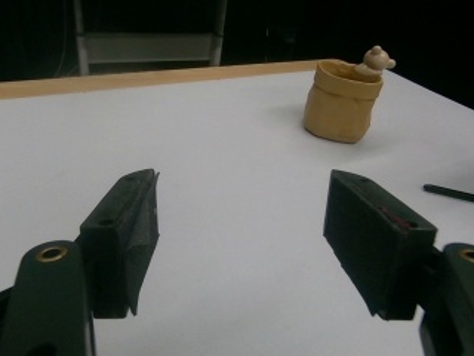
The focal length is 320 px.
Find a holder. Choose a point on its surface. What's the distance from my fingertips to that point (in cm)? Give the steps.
Where the fingertips would meet: pixel (239, 199), depth ~ 11.4 cm
Holder: pixel (341, 104), depth ~ 36.6 cm
Ahead = object depth - fingertip depth = 36.6 - 11.4 = 25.2 cm
Right of the fingertips ~ 13.8 cm
Down from the fingertips ~ -9.1 cm
Straight-line distance = sqrt(ahead**2 + right**2 + down**2) = sqrt(25.2**2 + 13.8**2 + (-9.1)**2) = 30.1 cm
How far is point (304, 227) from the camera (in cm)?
27.5
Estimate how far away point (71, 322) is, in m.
0.050
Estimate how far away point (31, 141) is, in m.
0.317
